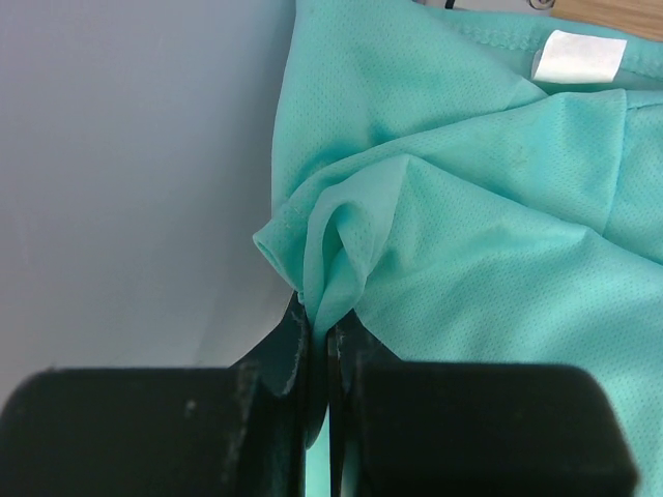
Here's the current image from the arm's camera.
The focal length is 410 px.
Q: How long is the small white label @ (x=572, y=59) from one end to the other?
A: The span of the small white label @ (x=572, y=59) along its longest direction is 32 mm.
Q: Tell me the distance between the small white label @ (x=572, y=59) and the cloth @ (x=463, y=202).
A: As the crow flies, the small white label @ (x=572, y=59) to the cloth @ (x=463, y=202) is 78 mm.
